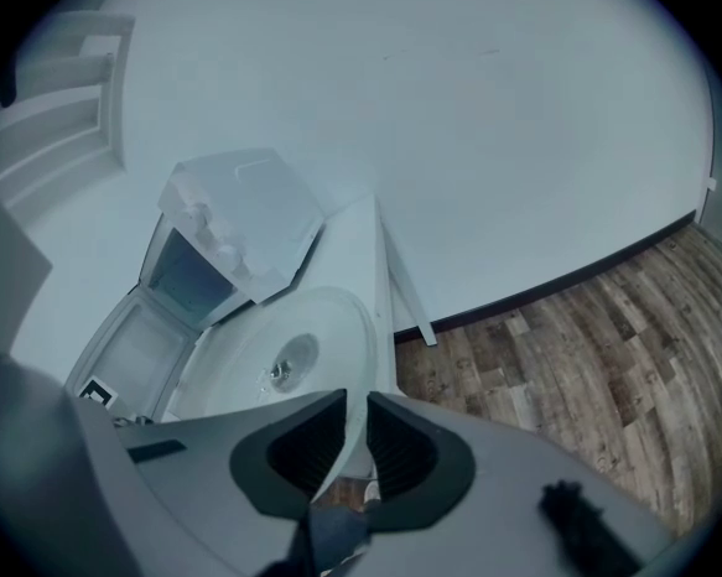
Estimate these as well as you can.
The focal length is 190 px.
**Question:** What's the range from the camera to the plate @ <284, 354> in cm? Digits only.
**Answer:** 19.0

**Question:** please estimate depth for the surface at <394, 256>
(in cm) Digits only.
**Answer:** 62.3

**Question:** Please report the distance between the lens and the surface at <346, 354>. (in cm) Digits only.
**Answer:** 15.1

**Question:** distance camera the surface at <421, 395>
(in cm) Digits only.
**Answer:** 72.3

**Question:** How far does the camera sit from the surface at <498, 192> in cm? Digits only.
**Answer:** 46.8

**Question:** Distance of the surface at <289, 154> from the lens in cm? Digits only.
**Answer:** 44.3

**Question:** Which one is closer up, the surface at <239, 225> or the surface at <290, 173>?
**Answer:** surface at <239, 225>

